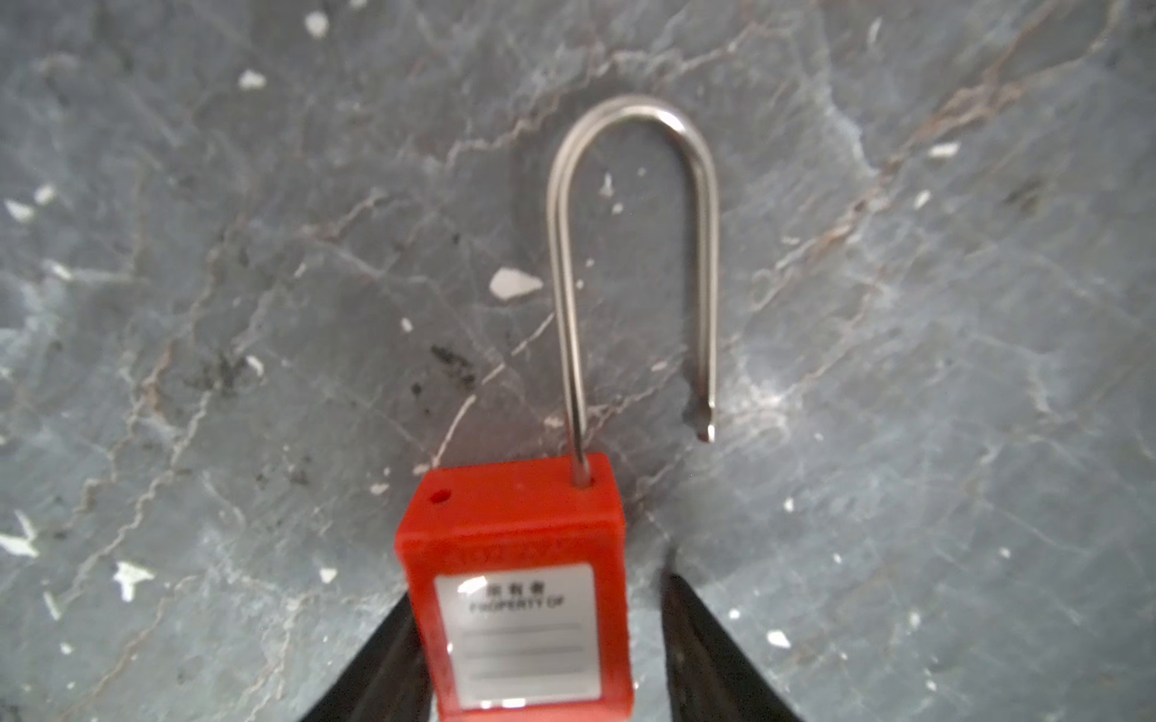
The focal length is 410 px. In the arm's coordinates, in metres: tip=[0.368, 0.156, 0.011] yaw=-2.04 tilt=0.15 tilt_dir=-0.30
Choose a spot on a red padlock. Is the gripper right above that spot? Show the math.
Red padlock: pixel (519, 600)
Spot straight below the gripper: (548, 593)
Gap right in the image ≈ -0.004 m
Gap up in the image ≈ 0.019 m
Image right, in the arm's axes = (cos(yaw), sin(yaw)) = (cos(-2.04), sin(-2.04)) = (-0.452, -0.892)
Image up, in the arm's axes = (-sin(yaw), cos(yaw)) = (0.892, -0.452)
Move = gap right × image right + gap up × image up = -0.004 × (-0.452, -0.892) + 0.019 × (0.892, -0.452) = (0.019, -0.005) m
Target = tip + move = (0.368, 0.156) + (0.019, -0.005) = (0.387, 0.151) m
Length of the move = √(0.019² + (-0.005)²) = 0.01965 m
Lined up (within 0.02 m)? 0.01965 < 0.02, so yes
